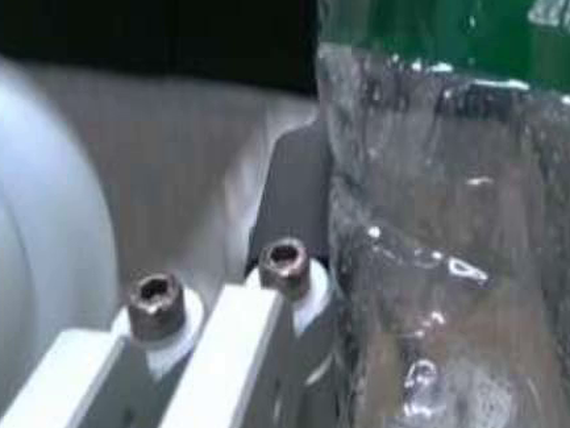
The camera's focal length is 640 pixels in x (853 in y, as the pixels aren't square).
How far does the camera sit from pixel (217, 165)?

about 671 mm

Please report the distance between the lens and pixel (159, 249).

about 711 mm

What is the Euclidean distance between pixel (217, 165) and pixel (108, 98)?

about 114 mm

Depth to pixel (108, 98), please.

about 641 mm

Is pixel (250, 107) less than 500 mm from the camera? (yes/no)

no

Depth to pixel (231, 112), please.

about 652 mm

